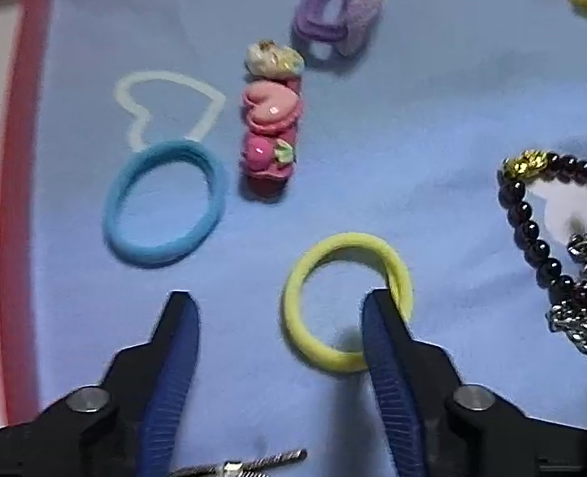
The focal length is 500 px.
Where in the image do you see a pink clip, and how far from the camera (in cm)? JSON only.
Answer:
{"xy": [270, 129], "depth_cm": 14.7}

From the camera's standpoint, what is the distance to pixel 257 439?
12.2 cm

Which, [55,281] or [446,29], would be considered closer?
[55,281]

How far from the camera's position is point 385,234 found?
148 millimetres

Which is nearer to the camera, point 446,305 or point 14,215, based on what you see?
point 14,215

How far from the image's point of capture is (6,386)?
9.7 cm

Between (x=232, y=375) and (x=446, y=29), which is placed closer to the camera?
(x=232, y=375)

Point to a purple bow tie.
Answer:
(341, 7)

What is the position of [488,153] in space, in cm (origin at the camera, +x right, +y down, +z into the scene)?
(6.8, -2.8, 16.4)

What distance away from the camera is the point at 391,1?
0.19 meters

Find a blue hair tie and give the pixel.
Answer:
(164, 214)

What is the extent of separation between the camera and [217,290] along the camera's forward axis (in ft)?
0.45

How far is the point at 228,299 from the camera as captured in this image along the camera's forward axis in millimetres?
135

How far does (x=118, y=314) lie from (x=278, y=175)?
0.197ft

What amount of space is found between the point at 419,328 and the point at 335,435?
3.8 centimetres

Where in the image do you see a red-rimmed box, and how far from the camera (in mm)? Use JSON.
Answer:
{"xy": [32, 76], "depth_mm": 144}

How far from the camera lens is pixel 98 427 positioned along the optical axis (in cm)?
7.4

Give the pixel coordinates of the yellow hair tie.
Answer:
(313, 263)

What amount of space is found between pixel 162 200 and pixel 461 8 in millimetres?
149

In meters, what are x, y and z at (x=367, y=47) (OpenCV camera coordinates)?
(0.028, -0.070, 0.175)

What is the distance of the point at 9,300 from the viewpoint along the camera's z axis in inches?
4.30

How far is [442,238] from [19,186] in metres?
0.13
